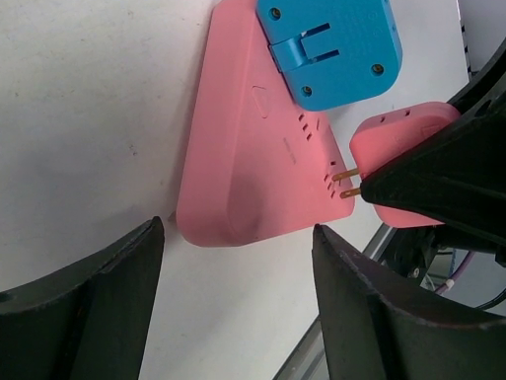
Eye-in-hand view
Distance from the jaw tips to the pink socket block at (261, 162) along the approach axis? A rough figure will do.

4 cm from the fingertips.

